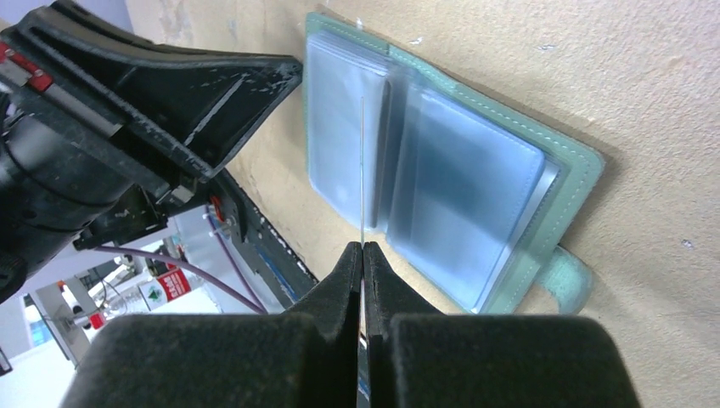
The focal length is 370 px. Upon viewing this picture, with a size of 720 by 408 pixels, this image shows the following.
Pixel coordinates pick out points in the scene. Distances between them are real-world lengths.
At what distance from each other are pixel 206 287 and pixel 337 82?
834 millimetres

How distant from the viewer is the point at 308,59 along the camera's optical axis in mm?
189

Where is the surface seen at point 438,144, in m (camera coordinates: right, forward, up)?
(0.029, 0.147, 0.026)

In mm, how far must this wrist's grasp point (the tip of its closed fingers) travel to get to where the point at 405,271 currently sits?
82

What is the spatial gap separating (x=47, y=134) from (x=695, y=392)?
282mm

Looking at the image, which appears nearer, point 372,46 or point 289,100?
point 372,46

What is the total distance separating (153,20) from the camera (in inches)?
16.96

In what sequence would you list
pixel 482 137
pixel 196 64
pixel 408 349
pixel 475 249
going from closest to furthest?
pixel 408 349 < pixel 482 137 < pixel 475 249 < pixel 196 64

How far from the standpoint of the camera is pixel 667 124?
0.322 ft

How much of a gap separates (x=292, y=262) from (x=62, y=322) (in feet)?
3.667

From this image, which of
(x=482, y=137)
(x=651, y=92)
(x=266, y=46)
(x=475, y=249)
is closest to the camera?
(x=651, y=92)

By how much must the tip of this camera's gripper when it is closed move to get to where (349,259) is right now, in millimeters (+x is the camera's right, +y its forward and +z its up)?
(-4, -32, 0)

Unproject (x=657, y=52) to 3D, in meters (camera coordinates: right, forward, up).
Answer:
(0.075, 0.094, 0.041)

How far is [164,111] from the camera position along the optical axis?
7.52 inches

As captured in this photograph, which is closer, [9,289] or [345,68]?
[345,68]

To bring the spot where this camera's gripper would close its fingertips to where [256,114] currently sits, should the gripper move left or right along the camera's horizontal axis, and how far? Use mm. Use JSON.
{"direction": "left", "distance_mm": 63}

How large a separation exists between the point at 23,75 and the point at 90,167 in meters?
0.048

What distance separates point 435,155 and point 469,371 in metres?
0.125

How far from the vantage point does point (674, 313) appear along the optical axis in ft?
0.378

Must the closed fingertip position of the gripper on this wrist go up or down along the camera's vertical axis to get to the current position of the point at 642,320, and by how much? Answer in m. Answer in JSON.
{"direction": "down", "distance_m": 0.022}

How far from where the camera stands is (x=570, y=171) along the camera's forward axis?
11.5 centimetres

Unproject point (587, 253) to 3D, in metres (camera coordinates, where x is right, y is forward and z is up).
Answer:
(0.078, 0.130, -0.015)

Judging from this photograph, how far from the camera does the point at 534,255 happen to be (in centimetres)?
13.6

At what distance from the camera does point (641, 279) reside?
119 millimetres

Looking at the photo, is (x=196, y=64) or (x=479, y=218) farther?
(x=196, y=64)

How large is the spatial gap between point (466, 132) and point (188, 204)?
42.0 cm

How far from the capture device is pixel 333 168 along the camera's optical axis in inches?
8.16
